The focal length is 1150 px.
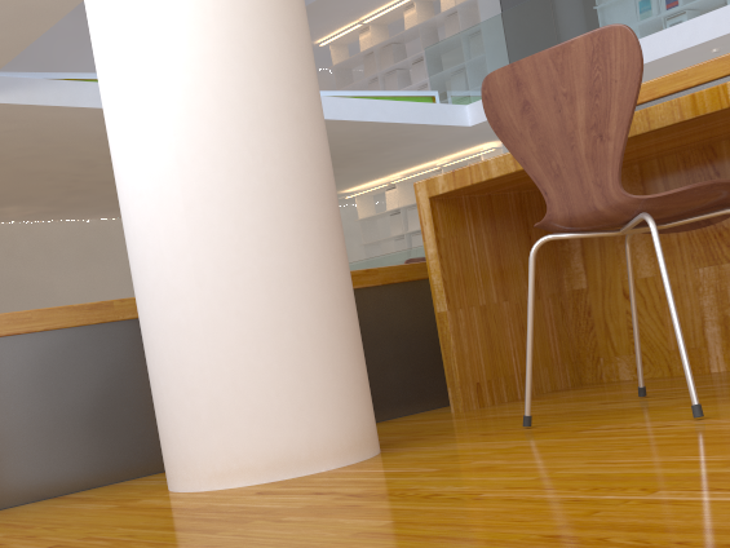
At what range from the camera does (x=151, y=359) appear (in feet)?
7.21

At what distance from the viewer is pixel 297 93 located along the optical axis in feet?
7.22

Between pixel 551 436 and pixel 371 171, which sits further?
pixel 371 171

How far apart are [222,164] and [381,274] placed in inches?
42.0

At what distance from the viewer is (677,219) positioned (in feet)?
7.52

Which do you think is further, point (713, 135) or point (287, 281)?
point (713, 135)

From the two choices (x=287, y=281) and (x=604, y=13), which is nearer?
(x=287, y=281)

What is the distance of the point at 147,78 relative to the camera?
213 centimetres

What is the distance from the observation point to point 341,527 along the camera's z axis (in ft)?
4.73

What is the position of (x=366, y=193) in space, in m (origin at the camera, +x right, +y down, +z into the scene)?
(0.02, -1.05, 15.17)

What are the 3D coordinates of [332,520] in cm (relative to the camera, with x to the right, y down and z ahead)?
(-4, 33, 152)

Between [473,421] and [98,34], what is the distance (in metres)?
1.15

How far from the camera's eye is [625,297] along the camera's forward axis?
119 inches

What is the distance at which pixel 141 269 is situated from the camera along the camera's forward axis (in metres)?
2.19

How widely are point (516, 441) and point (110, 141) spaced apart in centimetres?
96

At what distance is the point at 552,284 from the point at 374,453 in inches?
43.6

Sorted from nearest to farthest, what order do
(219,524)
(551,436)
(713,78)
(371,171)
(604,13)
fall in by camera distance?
(219,524), (551,436), (713,78), (604,13), (371,171)

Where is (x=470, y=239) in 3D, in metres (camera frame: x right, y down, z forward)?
(0.28, -0.09, 3.00)

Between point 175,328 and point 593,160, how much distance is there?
83 cm

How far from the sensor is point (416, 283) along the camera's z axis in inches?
126

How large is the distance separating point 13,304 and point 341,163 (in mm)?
4276

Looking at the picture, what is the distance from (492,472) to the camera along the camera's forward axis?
1714mm

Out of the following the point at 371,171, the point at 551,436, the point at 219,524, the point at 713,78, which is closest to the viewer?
the point at 219,524
